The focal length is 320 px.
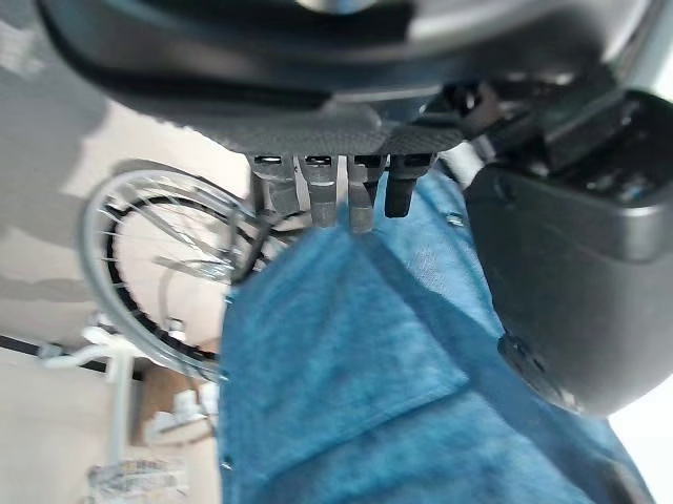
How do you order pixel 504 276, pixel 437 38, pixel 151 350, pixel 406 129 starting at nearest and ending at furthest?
pixel 437 38
pixel 406 129
pixel 504 276
pixel 151 350

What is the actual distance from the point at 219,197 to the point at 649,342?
786mm

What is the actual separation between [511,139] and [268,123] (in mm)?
47

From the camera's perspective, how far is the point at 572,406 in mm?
109

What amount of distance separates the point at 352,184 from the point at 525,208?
0.109 metres

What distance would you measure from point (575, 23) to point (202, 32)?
5.0cm

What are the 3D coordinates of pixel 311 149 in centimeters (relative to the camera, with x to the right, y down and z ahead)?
(-1.0, -2.8, 7.7)

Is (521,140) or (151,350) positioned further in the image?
(151,350)

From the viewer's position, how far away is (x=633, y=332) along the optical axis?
0.206 ft

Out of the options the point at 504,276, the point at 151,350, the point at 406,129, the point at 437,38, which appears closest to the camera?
the point at 437,38

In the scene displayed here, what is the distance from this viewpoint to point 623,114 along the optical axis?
0.054 metres

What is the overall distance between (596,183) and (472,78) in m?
0.027

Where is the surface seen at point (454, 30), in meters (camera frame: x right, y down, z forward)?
(0.014, -0.032, 0.044)

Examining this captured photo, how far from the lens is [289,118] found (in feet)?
0.198

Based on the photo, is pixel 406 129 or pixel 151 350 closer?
pixel 406 129

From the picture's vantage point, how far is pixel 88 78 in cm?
5.1

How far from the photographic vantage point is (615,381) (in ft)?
0.257

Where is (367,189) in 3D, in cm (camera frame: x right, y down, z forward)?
(0.8, -3.9, 16.5)

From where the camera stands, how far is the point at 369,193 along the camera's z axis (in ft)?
0.558

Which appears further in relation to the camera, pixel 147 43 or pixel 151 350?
pixel 151 350

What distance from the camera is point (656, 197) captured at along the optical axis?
50 mm

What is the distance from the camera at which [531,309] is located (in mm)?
88

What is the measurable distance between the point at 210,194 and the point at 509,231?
0.758 metres
